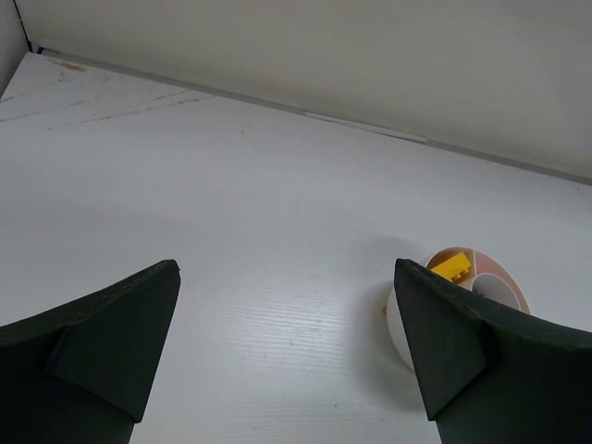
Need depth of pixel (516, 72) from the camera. 0.532 meters
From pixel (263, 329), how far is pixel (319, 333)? 0.067 meters
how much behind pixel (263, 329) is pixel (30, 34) 0.060 meters
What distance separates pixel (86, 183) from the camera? 0.414 meters
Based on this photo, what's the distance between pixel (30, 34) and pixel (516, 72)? 0.672 meters
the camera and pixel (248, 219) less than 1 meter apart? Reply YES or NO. YES
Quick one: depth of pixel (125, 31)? 0.462 meters
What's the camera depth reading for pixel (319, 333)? 0.420 meters
